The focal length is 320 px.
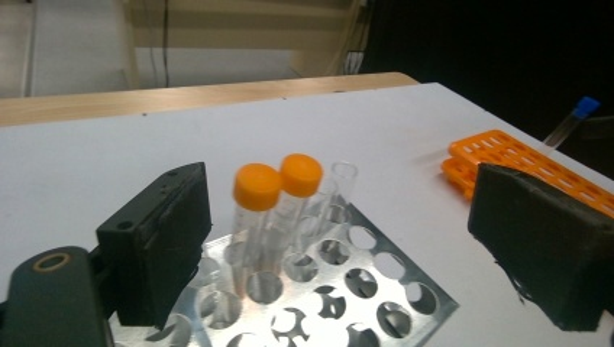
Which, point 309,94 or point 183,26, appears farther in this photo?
point 183,26

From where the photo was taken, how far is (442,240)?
316 mm

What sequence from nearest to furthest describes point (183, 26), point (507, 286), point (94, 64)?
1. point (507, 286)
2. point (183, 26)
3. point (94, 64)

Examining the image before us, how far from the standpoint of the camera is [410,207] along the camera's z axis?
348mm

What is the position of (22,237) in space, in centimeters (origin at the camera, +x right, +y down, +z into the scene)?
(-20.8, 4.7, 22.8)

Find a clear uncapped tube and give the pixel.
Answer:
(343, 180)

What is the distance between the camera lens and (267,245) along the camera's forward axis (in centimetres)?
17.3

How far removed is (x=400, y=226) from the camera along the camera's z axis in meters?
0.321

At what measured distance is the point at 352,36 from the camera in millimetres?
1862

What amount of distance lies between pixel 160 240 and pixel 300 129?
0.369m

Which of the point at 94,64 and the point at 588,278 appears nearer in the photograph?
the point at 588,278

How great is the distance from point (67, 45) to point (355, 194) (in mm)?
2508

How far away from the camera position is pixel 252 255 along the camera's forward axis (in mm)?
169

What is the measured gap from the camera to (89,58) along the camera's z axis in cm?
196.2

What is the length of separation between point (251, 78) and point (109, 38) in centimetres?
114.4

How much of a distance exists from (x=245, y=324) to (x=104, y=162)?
24.7cm

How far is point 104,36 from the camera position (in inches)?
89.77

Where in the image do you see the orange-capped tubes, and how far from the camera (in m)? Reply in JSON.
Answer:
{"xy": [280, 180], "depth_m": 0.139}

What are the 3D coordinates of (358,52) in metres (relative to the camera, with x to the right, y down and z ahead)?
(0.316, -0.740, 1.919)
